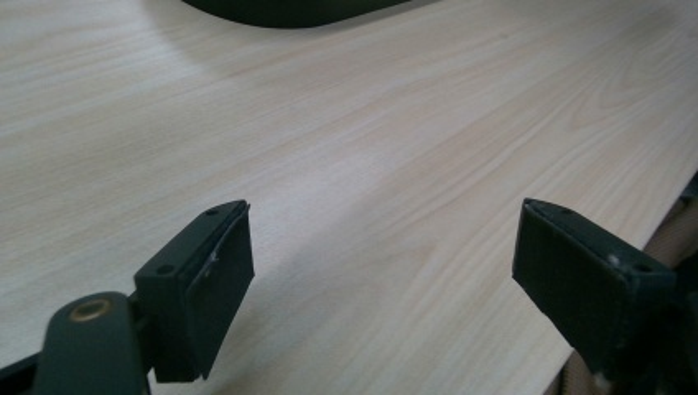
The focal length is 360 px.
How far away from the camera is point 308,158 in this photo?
161 millimetres

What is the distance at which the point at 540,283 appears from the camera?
0.087 m

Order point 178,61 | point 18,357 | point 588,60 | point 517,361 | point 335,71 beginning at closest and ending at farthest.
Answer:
point 18,357 → point 517,361 → point 178,61 → point 335,71 → point 588,60

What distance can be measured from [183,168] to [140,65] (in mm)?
58

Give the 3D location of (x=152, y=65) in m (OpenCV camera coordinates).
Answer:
(-0.090, -0.061, 0.163)

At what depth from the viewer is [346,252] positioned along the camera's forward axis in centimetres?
14.5

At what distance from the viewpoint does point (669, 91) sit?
0.276 metres

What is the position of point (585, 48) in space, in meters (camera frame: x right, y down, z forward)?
(0.182, -0.115, 0.273)

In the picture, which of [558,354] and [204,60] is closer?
[558,354]

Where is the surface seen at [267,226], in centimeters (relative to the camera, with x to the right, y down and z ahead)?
(-3.2, 1.1, 14.2)

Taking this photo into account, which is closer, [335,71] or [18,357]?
[18,357]

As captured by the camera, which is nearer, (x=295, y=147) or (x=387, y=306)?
(x=387, y=306)

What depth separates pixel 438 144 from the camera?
0.612 feet

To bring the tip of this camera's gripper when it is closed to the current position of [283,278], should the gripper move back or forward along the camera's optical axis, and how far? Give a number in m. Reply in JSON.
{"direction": "forward", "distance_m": 0.021}

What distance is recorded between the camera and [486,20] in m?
0.254

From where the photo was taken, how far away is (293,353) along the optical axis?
12.3 cm

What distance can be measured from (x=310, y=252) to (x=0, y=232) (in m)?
0.103

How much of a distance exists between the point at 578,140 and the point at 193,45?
0.225 metres

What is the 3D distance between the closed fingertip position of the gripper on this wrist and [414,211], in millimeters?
53

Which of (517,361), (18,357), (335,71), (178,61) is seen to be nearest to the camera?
(18,357)

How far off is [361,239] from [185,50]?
124 millimetres

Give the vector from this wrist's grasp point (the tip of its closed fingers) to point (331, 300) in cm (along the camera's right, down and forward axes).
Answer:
(-1.6, 3.1, 2.1)

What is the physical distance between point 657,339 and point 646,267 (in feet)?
0.043

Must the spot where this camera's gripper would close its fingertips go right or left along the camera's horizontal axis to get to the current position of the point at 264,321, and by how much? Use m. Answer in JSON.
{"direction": "left", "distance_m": 0.039}

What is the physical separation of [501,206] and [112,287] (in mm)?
168

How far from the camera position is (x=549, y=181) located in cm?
19.4

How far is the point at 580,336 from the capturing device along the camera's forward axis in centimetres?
7.4
